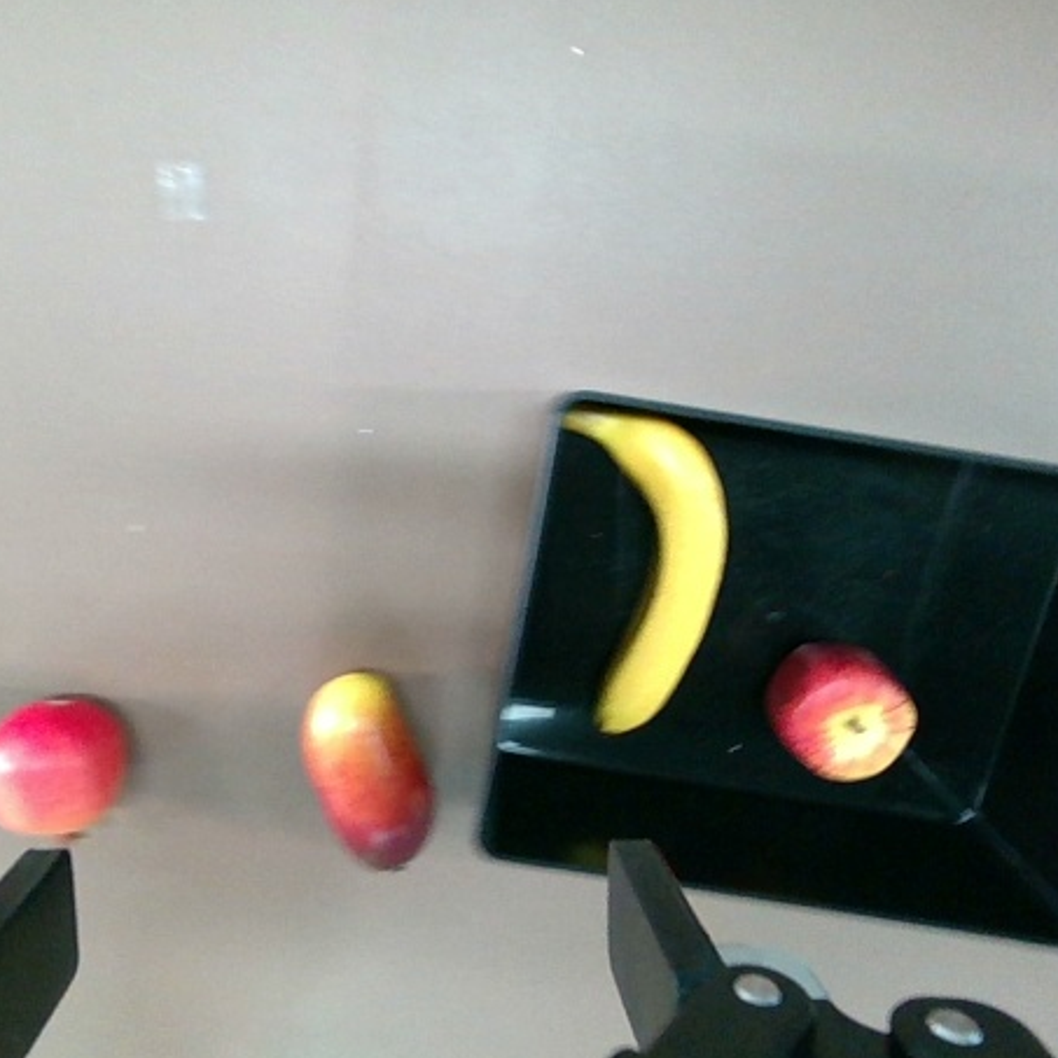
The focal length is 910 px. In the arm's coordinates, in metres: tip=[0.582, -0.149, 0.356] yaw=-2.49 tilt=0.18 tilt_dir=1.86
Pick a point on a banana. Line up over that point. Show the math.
Banana: pixel (659, 456)
Spot straight below the gripper: (424, 474)
Offset right in the picture ~ 0.124 m
Offset up in the picture ~ 0.015 m
Picture right, in the arm's axes = (cos(yaw), sin(yaw)) = (cos(-2.49), sin(-2.49)) = (-0.795, -0.606)
Picture up, in the arm's axes = (-sin(yaw), cos(yaw)) = (0.606, -0.795)
Move = offset right * picture right + offset up * picture up = 0.124 * (-0.795, -0.606) + 0.015 * (0.606, -0.795) = (-0.089, -0.087) m
New position = tip + move = (0.582, -0.149) + (-0.089, -0.087) = (0.493, -0.236) m
Length of the move = sqrt((-0.089)**2 + (-0.087)**2) = 0.124 m
Lined up before the move (within 0.02 m)? 0.124 >= 0.02, so no
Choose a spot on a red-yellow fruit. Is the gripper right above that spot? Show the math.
Red-yellow fruit: pixel (363, 760)
Spot straight below the gripper: (424, 474)
Offset right in the picture ~ -0.035 m
Offset up in the picture ~ -0.153 m
Picture right, in the arm's axes = (cos(yaw), sin(yaw)) = (cos(-2.49), sin(-2.49)) = (-0.795, -0.606)
Picture up, in the arm's axes = (-sin(yaw), cos(yaw)) = (0.606, -0.795)
Move = offset right * picture right + offset up * picture up = -0.035 * (-0.795, -0.606) + (-0.153) * (0.606, -0.795) = (-0.065, 0.143) m
New position = tip + move = (0.582, -0.149) + (-0.065, 0.143) = (0.517, -0.006) m
Length of the move = sqrt((-0.065)**2 + 0.143**2) = 0.157 m
Lined up (within 0.02 m)? 0.157 >= 0.02, so no
